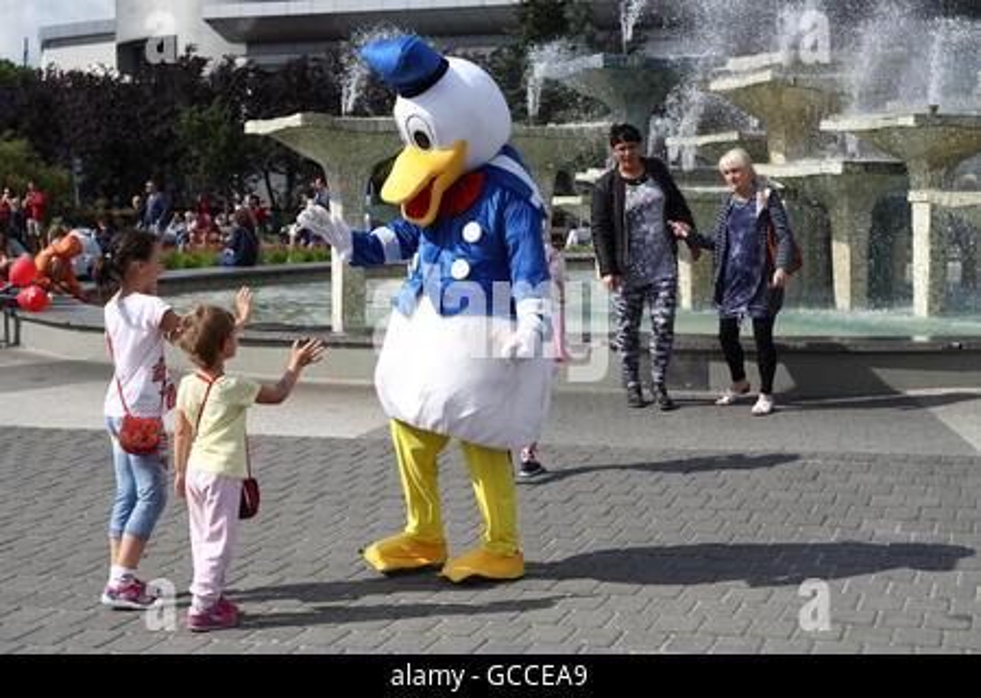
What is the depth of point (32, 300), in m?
9.086
